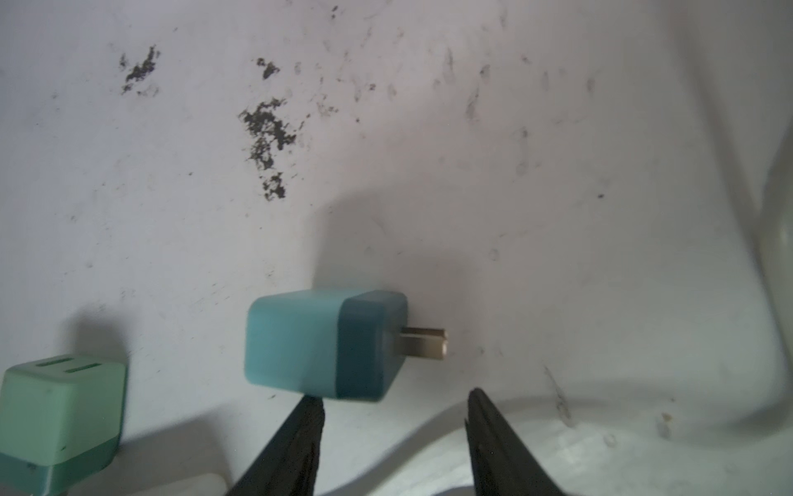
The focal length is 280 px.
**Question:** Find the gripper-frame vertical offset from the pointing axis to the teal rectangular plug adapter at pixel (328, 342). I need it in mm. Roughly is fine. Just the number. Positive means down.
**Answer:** -29

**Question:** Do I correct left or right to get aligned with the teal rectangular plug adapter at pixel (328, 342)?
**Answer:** left

